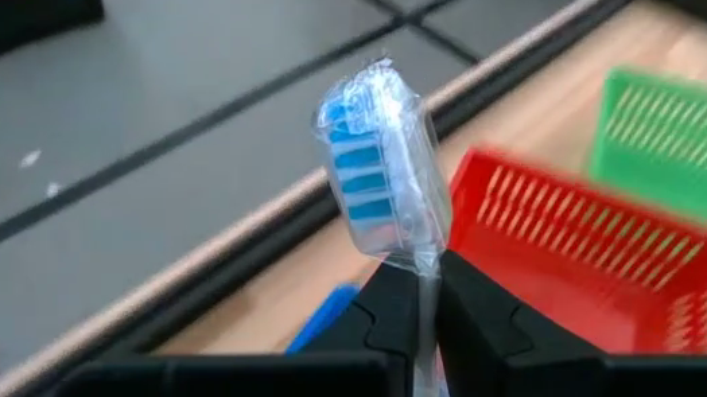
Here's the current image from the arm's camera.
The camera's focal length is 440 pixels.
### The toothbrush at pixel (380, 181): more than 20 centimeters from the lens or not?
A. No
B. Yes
A.

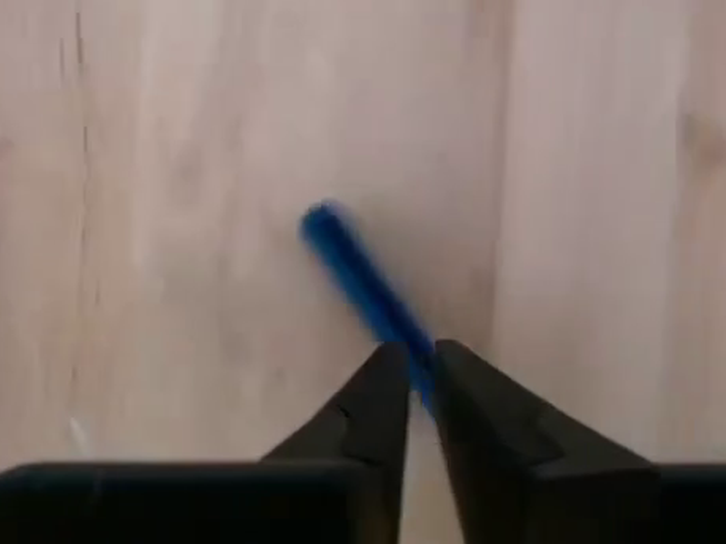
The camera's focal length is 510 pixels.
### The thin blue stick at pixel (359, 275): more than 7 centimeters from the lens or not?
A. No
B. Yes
B.

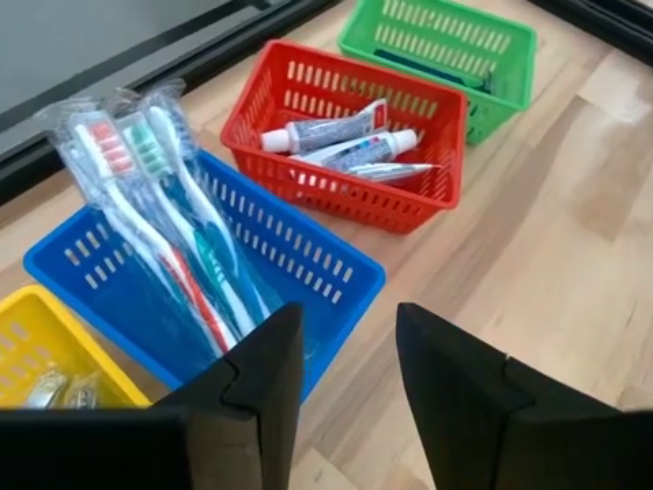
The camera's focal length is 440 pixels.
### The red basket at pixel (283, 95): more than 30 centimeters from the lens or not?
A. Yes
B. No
A.

